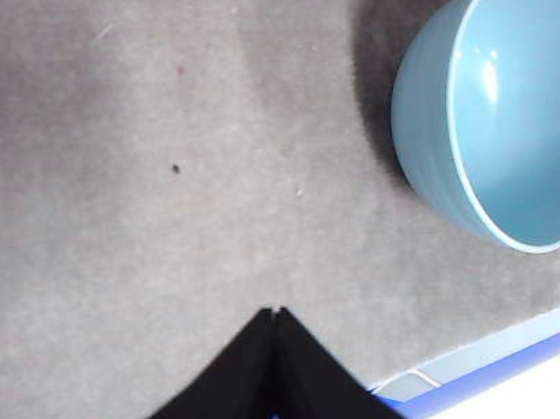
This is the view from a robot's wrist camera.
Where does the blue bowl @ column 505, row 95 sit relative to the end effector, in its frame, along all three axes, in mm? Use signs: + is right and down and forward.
+120, -11, +217

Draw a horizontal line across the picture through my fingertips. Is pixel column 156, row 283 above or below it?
above

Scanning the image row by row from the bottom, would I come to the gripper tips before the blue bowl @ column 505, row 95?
yes

